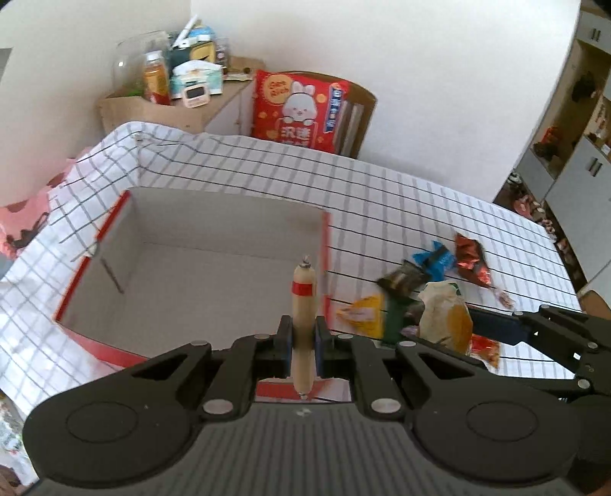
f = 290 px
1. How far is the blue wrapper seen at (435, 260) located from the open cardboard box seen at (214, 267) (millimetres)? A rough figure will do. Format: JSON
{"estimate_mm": 335}
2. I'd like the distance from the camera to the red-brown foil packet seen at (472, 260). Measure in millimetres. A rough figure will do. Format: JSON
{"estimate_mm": 419}
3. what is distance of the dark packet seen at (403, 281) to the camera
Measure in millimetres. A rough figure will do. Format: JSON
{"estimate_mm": 392}
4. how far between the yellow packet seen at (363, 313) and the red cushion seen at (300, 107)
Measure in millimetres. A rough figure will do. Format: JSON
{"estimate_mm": 874}
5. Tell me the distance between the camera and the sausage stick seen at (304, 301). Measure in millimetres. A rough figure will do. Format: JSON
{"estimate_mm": 122}
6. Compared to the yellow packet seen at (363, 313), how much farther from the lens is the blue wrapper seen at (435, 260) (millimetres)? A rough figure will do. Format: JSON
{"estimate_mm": 65}
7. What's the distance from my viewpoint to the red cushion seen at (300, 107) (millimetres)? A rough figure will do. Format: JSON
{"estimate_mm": 962}
